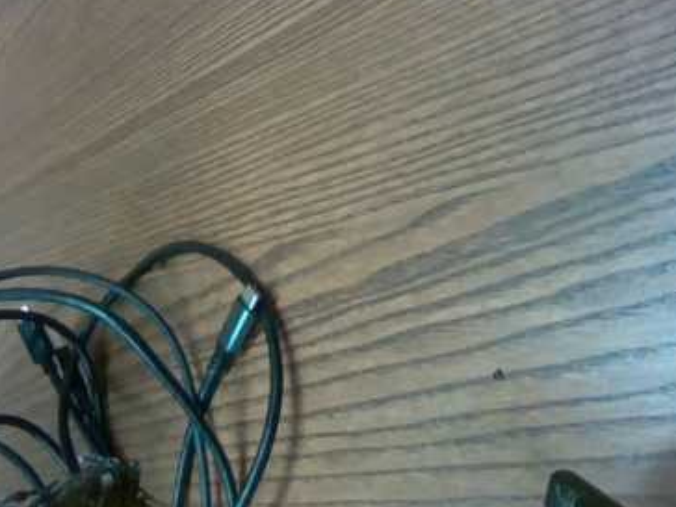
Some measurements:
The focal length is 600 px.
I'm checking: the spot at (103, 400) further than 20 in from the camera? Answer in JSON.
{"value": false}
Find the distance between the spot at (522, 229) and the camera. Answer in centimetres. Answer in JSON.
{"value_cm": 17.9}
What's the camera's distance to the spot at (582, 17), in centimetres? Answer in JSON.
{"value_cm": 17.9}
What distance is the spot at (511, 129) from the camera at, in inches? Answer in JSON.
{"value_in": 7.4}
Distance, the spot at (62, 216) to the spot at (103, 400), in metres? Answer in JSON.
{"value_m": 0.123}
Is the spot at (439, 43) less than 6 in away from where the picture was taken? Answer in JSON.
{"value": false}
